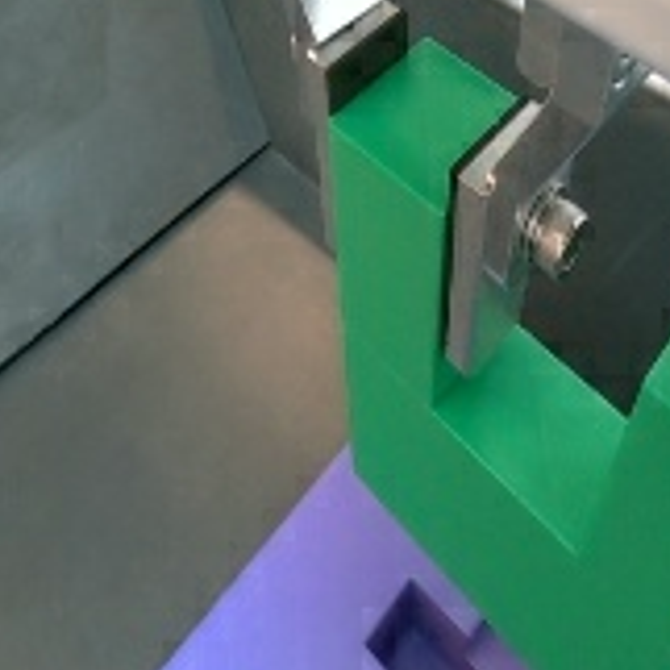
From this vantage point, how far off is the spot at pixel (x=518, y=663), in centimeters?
I'd estimate 30.1 cm.
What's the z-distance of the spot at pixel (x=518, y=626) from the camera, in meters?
0.173 m.
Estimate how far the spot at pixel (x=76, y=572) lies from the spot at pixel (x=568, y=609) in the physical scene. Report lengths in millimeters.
Close to 318 mm.
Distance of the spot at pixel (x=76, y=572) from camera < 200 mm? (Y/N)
N
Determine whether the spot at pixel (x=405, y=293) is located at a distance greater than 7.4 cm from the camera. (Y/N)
Y
